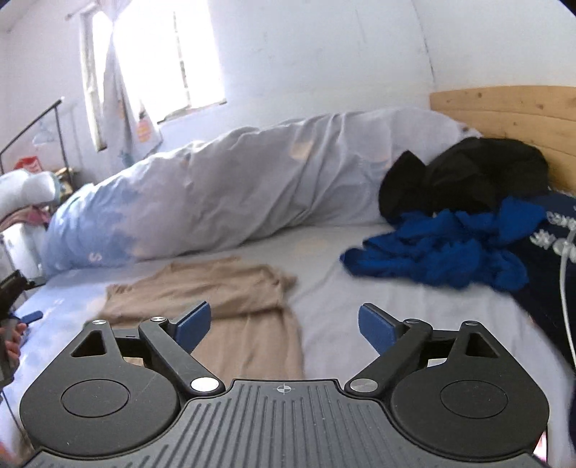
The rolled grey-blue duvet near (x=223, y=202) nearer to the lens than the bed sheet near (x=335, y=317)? No
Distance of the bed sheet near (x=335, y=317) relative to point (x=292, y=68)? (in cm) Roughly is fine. Roughly 117 centimetres.
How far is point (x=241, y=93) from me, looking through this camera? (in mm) It's roughly 1179 millimetres from the lens.
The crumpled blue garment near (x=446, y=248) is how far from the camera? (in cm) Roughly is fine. Estimated at 47 centimetres.
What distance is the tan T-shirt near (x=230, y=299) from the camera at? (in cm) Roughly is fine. I'd say 48 centimetres.
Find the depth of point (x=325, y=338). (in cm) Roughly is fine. Maybe 39 centimetres.
